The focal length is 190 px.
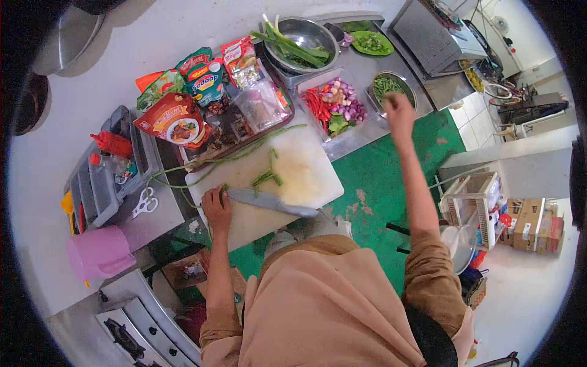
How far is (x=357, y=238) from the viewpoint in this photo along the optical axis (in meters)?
1.46

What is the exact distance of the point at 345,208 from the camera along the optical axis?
4.637 ft

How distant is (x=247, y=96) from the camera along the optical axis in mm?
553

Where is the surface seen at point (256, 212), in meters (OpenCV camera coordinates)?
(-0.117, 0.087, 0.543)

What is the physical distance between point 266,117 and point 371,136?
36.8cm

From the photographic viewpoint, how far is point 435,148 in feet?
4.69

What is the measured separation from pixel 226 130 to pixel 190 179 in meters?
0.20

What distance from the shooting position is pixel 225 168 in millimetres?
557

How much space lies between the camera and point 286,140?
1.889 feet

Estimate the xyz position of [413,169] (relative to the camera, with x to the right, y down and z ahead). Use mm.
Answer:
(263, -31, 364)

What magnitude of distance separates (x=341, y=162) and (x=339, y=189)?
0.88 m

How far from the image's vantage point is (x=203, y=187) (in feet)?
1.79

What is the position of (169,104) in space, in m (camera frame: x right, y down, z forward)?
(-0.291, -0.181, 0.331)

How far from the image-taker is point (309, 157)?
0.58m

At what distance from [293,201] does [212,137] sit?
0.34 metres

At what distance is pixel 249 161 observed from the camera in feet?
1.85
